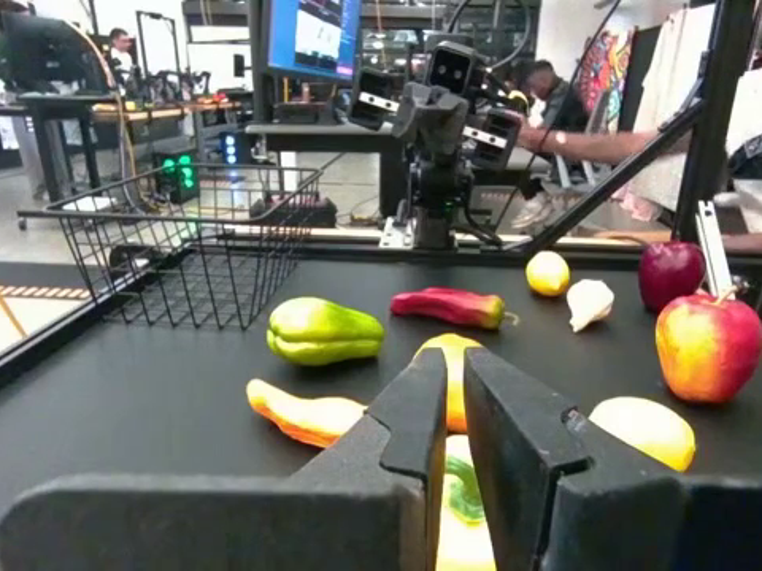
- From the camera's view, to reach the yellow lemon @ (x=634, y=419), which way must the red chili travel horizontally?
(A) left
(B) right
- (B) right
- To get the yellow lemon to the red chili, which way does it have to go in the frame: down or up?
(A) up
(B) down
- (A) up
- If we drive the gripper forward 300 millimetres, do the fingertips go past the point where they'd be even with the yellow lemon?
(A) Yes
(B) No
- (A) Yes
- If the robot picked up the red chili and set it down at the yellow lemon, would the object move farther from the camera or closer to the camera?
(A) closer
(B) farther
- (A) closer
